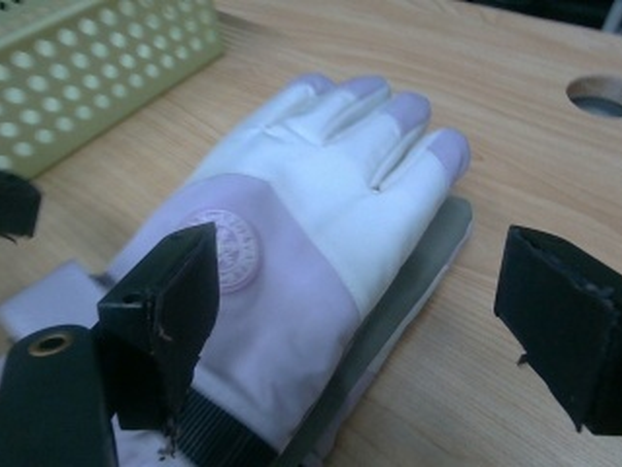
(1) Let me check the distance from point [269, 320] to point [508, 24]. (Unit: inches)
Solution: 13.7
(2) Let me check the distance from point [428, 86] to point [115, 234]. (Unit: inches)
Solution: 9.2
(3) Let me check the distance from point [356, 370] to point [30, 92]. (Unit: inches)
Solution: 9.9
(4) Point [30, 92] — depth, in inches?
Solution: 10.0
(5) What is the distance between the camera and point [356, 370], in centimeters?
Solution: 15.7
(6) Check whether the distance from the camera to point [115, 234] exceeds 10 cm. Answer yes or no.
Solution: yes
